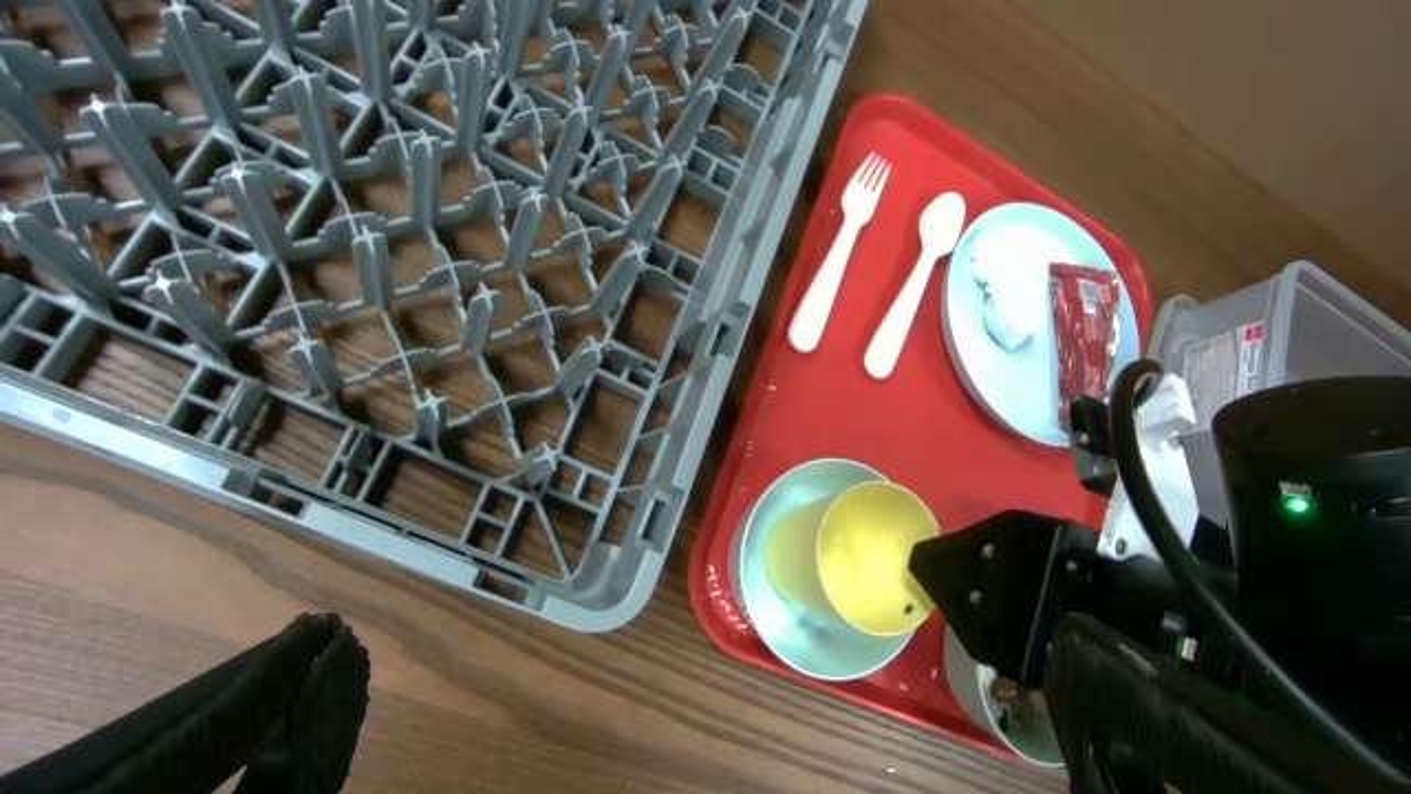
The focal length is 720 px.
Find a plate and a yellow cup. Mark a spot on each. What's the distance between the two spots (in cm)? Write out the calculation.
Plate: at (1010, 378), depth: about 51.6 cm
Yellow cup: at (845, 539), depth: about 35.0 cm
Gap in the image plane: about 17.3 cm
Depth gap = 51.6 - 35.0 = 16.6 cm
Straight-line distance = sqrt(gap in the image plane^2 + depth gap^2) = sqrt(17.3^2 + 16.6^2) = 24.0 cm
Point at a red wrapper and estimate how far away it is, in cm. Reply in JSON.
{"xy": [1085, 285], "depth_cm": 54.4}
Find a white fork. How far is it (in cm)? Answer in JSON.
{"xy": [869, 179], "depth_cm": 50.0}
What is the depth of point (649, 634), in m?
0.395
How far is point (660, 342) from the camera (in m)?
0.425
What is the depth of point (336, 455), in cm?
35.4
